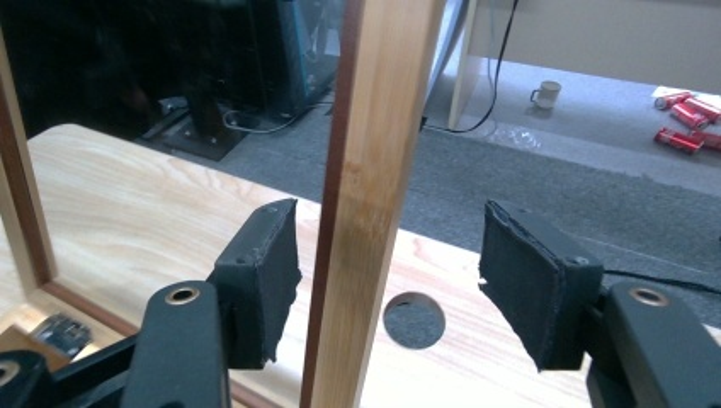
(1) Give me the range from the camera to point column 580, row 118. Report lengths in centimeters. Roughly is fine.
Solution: 163
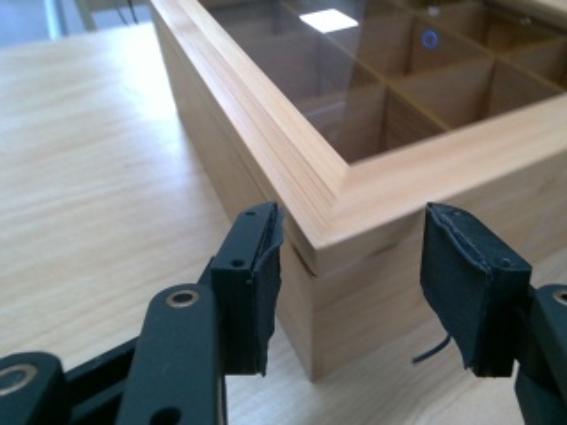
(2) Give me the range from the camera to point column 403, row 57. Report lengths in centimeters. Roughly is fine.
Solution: 24
